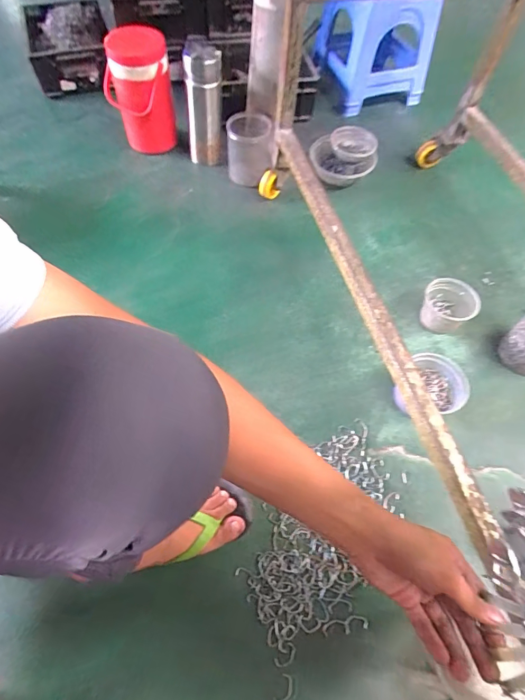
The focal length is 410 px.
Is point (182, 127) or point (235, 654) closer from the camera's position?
point (235, 654)

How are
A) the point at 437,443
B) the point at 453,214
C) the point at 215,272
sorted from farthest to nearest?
1. the point at 453,214
2. the point at 215,272
3. the point at 437,443

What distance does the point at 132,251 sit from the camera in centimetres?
99.5

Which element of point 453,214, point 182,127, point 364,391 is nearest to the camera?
point 364,391

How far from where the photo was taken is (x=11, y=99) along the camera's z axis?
3.830 feet

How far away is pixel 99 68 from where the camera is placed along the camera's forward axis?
116.5 cm

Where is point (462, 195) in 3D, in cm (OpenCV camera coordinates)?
(52.3, -40.4, 108.0)

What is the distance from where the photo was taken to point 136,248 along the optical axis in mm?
993

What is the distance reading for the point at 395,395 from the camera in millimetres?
784

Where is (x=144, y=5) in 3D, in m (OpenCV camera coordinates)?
(-0.307, -0.895, 1.072)

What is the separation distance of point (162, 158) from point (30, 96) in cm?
43.4

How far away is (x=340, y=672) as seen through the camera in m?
0.565

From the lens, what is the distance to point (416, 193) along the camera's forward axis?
110.5cm

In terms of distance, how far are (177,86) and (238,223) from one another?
1.540ft

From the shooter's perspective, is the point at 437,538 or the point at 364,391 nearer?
the point at 437,538

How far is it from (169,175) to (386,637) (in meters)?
1.076

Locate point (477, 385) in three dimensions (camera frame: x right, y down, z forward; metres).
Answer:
(0.422, 0.069, 0.811)

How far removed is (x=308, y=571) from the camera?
62.1cm

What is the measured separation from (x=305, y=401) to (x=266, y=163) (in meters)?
0.641

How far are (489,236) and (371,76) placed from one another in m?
0.582

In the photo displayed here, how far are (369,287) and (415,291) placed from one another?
0.270 metres

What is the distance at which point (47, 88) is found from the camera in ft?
3.924

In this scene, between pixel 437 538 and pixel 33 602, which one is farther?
pixel 33 602
